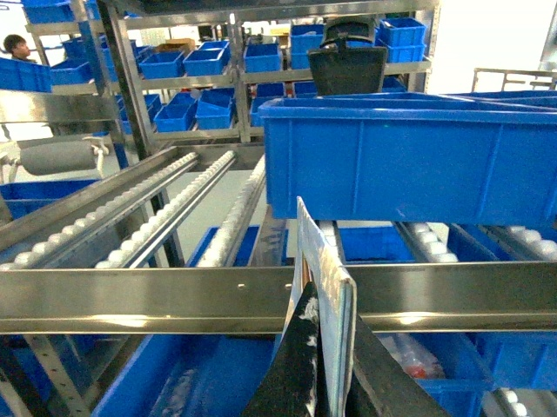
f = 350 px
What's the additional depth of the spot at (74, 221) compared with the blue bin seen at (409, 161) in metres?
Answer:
0.219 m
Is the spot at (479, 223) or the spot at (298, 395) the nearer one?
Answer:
The spot at (298, 395)
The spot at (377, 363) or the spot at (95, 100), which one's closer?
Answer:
The spot at (377, 363)
